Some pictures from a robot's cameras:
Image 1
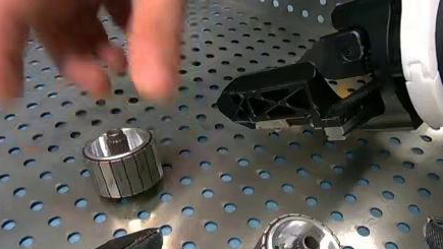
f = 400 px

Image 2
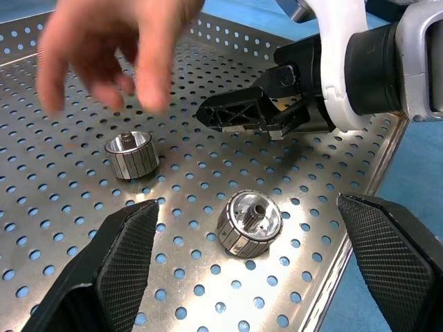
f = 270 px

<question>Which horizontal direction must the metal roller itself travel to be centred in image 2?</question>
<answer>right</answer>
